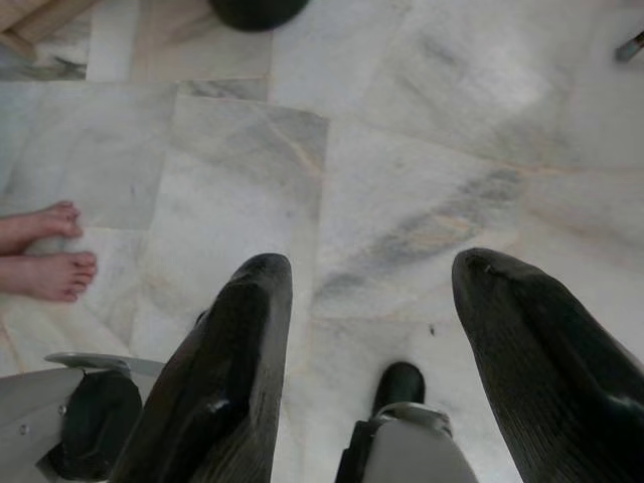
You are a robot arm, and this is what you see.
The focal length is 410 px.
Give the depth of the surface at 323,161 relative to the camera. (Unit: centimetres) 74.1 cm
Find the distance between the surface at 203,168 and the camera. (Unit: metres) 0.791 m
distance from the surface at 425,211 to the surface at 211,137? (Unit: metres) 0.435 m
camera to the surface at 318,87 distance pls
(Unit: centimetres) 77.5 cm
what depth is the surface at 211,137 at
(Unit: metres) 0.805 m
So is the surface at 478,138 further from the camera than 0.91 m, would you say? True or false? false
